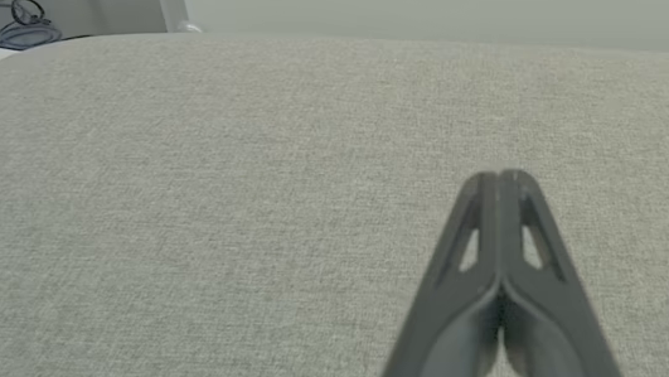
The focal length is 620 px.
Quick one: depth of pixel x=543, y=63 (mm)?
402
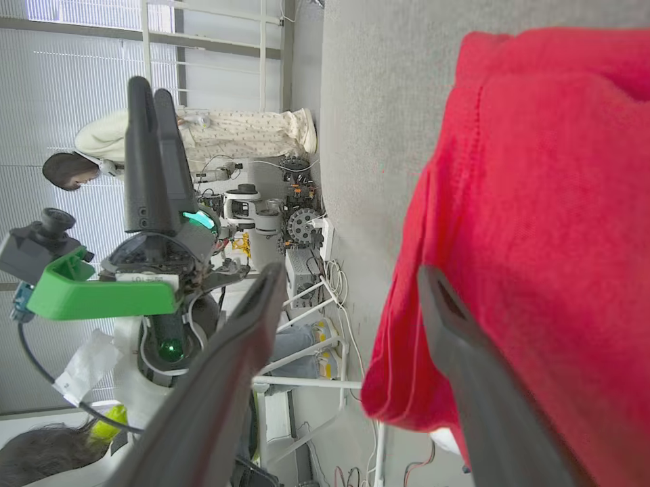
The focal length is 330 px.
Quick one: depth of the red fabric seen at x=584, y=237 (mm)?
85
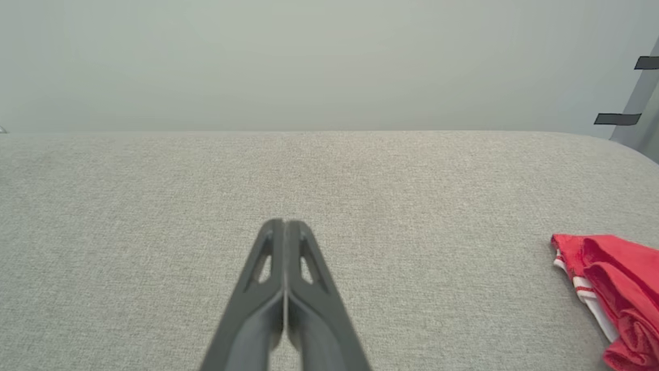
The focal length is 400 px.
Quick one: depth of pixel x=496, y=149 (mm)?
464
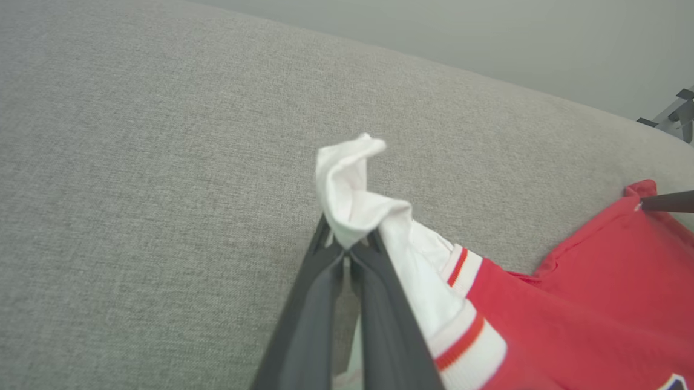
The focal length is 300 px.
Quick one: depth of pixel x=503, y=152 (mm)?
261
